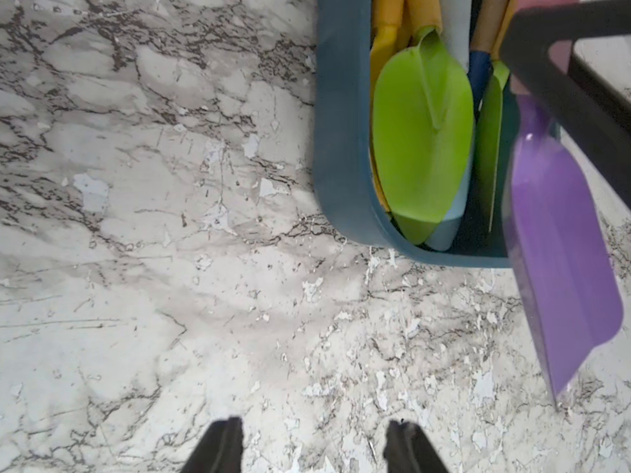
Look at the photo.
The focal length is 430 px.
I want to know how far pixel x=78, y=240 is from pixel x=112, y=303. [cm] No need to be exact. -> 3 centimetres
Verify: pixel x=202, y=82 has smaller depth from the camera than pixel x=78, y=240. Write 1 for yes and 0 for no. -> 0
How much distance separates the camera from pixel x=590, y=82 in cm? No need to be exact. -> 12 centimetres
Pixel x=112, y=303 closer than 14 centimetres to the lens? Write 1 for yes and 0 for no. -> 0
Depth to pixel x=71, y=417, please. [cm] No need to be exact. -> 19 centimetres
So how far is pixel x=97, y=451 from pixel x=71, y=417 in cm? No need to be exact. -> 2 centimetres
